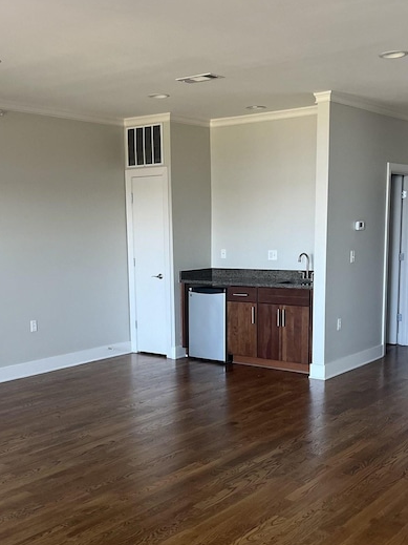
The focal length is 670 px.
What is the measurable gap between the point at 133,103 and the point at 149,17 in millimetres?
2799

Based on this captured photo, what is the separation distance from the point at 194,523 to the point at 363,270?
426cm

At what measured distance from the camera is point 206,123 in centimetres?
775

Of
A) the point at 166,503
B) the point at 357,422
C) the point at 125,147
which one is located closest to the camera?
the point at 166,503

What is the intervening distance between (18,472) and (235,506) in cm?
142

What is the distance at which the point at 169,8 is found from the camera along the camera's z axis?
3.62 m

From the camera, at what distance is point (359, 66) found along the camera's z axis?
519cm

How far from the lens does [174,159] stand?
24.0 feet

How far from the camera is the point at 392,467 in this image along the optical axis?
4.09m

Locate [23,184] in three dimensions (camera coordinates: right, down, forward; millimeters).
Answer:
(-1751, -849, 6496)

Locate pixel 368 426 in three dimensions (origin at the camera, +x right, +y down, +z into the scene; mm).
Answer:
(1211, 1137, 4909)

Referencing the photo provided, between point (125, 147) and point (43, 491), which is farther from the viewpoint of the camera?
point (125, 147)

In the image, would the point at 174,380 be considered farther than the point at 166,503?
Yes

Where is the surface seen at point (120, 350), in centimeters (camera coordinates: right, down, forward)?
(-97, 90, 766)

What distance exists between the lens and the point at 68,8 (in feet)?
11.7

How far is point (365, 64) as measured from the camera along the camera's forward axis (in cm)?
512

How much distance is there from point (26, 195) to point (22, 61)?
2020 millimetres

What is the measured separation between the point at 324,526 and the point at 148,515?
2.98 ft

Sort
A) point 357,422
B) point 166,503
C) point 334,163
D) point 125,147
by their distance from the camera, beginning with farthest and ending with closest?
1. point 125,147
2. point 334,163
3. point 357,422
4. point 166,503

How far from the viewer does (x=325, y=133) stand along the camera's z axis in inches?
246

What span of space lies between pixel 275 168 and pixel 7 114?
2.84 meters

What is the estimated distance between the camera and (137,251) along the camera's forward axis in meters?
7.64

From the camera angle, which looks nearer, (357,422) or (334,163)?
(357,422)
